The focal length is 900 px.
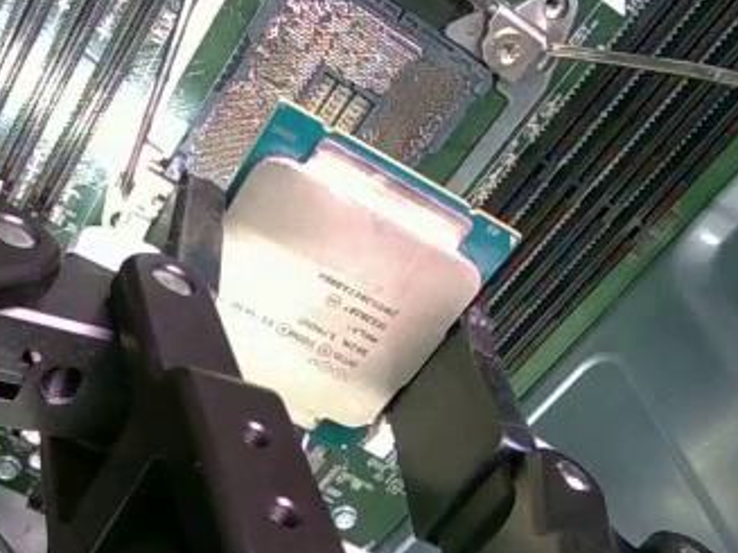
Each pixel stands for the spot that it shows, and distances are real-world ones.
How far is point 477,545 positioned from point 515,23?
11.9cm

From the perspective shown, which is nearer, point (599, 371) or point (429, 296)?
point (429, 296)

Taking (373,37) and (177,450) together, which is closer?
(177,450)

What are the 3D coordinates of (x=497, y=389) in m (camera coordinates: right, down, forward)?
(0.019, 0.017, 0.139)

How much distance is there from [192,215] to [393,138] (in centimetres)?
8.9

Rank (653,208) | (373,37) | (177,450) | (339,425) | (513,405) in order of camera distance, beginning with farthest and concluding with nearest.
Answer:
(653,208)
(373,37)
(339,425)
(513,405)
(177,450)

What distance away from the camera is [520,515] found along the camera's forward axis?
116 mm

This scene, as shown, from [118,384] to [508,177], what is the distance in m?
0.137

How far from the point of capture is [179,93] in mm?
200

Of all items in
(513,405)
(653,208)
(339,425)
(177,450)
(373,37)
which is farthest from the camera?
(653,208)

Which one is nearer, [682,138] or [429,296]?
[429,296]

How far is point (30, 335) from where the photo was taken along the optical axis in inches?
3.78

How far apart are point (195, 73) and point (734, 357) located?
133 millimetres

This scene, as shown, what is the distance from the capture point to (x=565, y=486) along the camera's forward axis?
0.120 meters

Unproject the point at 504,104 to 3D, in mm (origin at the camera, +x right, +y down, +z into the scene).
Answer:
(30, -38, 211)

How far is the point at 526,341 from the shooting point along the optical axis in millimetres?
241

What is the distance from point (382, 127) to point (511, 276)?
0.172ft

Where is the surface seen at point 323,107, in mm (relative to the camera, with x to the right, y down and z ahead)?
(-11, -38, 205)

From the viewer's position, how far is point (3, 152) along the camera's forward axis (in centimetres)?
19.9

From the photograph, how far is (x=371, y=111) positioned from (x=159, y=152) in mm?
49

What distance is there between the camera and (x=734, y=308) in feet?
0.691

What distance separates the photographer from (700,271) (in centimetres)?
22.6

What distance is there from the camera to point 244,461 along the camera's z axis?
3.09 inches
